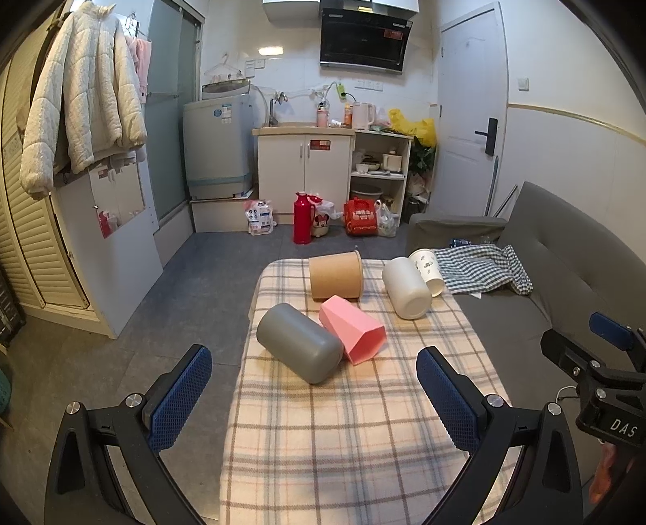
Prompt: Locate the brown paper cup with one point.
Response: (336, 276)

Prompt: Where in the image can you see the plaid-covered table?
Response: (323, 437)

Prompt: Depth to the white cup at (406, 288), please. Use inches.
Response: roughly 15.6 in

